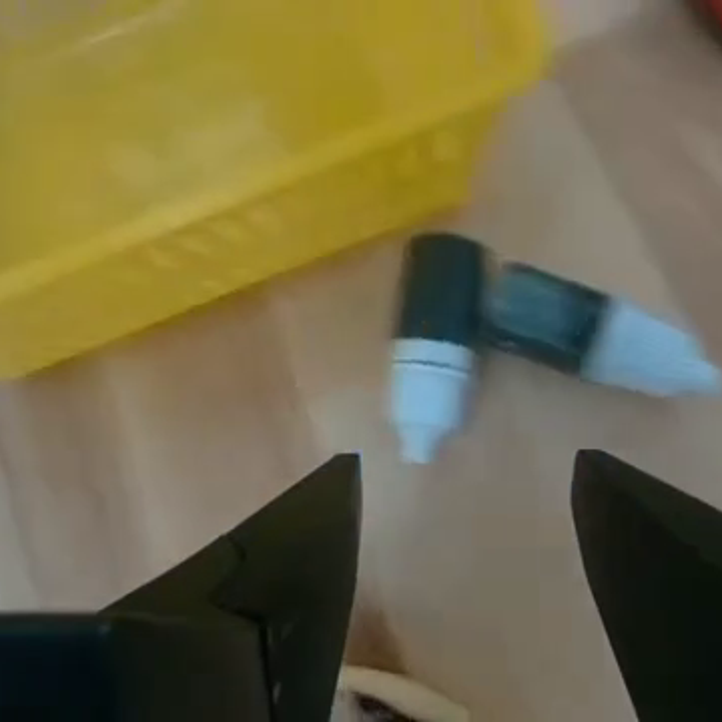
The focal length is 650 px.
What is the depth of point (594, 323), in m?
0.132
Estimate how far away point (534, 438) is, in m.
0.145
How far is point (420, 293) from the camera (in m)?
0.140
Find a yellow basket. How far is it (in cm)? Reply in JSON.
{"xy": [61, 163], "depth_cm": 17.6}
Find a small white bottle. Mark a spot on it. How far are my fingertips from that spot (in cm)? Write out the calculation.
Where the fingertips would meet: at (476, 480), depth ≈ 11.0 cm
Small white bottle: at (444, 263), depth ≈ 13.9 cm
Forward = object depth − fingertip depth = 13.9 − 11.0 = 2.9 cm
Right of the fingertips ≈ -0.4 cm
Down from the fingertips ≈ -4.1 cm
Straight-line distance = √(forward² + right² + down²) = √(2.9² + (-0.4)² + (-4.1)²) = 5.0 cm
